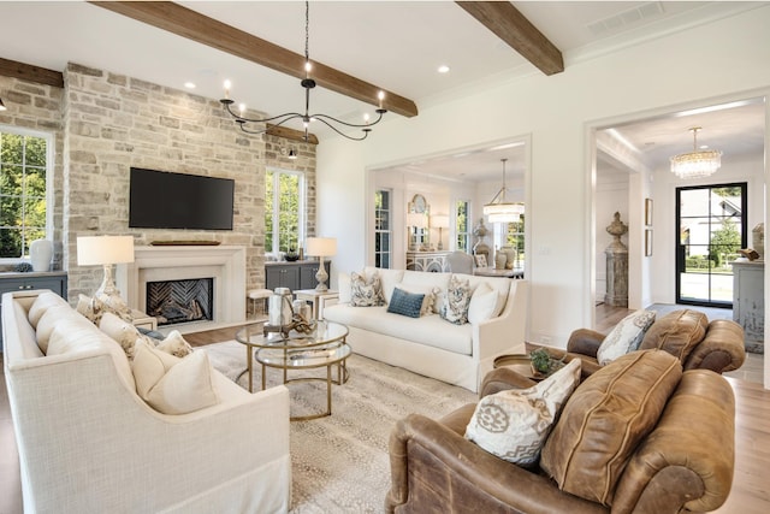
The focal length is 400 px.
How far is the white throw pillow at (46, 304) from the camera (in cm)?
248.8
